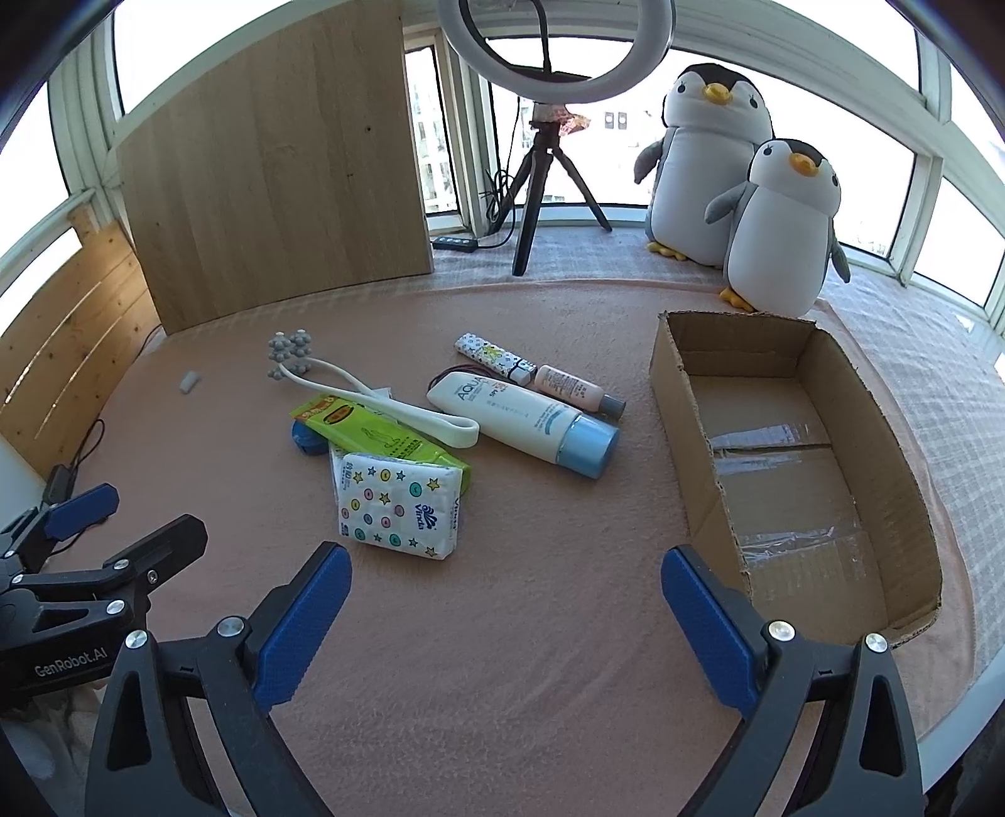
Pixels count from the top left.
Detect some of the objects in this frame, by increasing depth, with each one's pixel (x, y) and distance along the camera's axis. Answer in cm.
white patterned tissue pack: [402, 506], 21.9 cm
white tube with blue cap: [542, 427], 25.6 cm
green plastic packet: [350, 425], 27.7 cm
penguin plush toy: [782, 241], 27.9 cm
blue round object: [309, 442], 28.9 cm
white patterned small tube: [521, 371], 31.8 cm
white handled massager: [291, 354], 34.5 cm
black tripod: [535, 165], 37.9 cm

